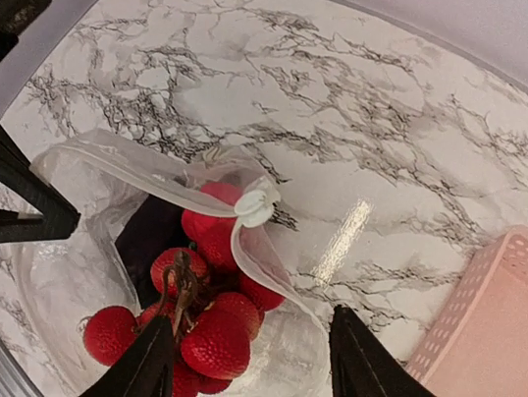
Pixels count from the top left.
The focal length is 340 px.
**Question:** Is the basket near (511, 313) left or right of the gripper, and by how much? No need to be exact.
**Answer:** right 29 cm

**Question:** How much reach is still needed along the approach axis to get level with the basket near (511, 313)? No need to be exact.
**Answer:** 10 cm

